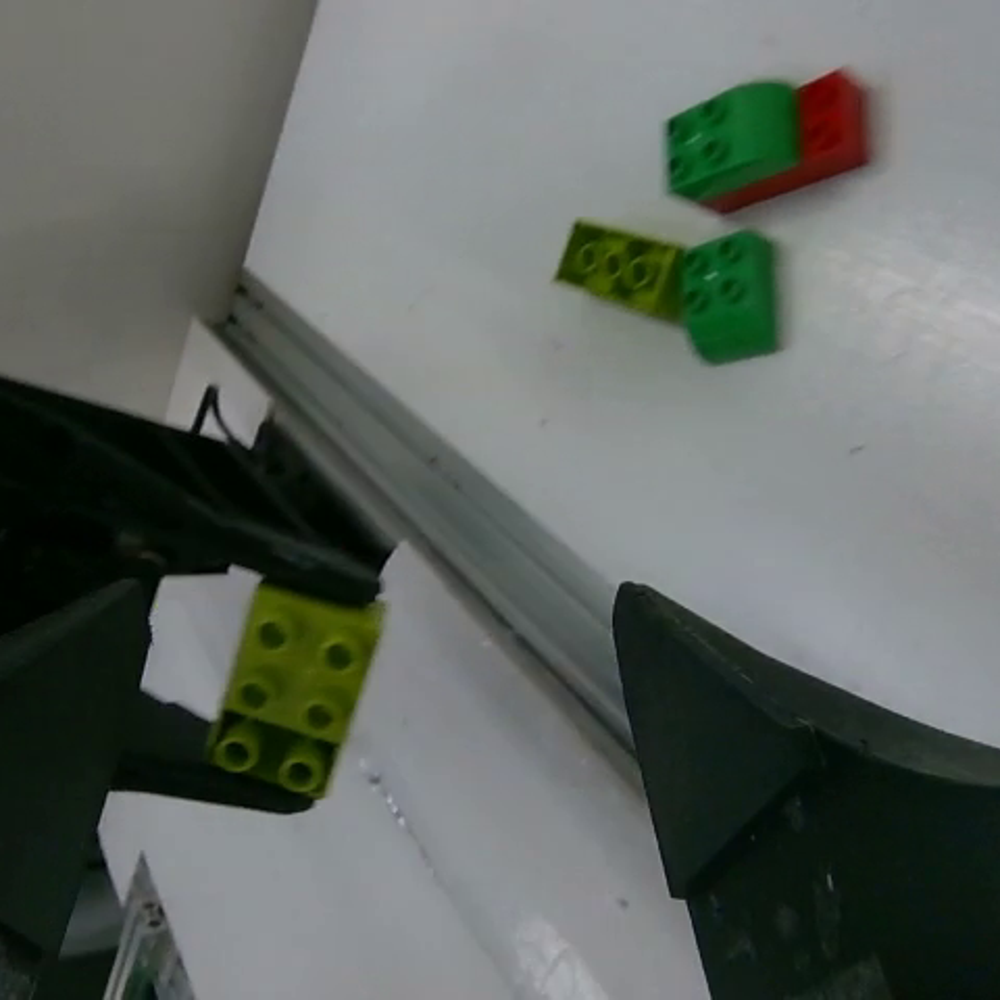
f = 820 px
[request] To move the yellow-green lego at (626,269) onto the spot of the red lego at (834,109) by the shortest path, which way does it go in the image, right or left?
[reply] Right
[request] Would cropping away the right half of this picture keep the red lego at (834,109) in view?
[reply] No
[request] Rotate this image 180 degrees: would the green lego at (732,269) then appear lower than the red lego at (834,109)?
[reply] No
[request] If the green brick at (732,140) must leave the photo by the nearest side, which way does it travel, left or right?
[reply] Right
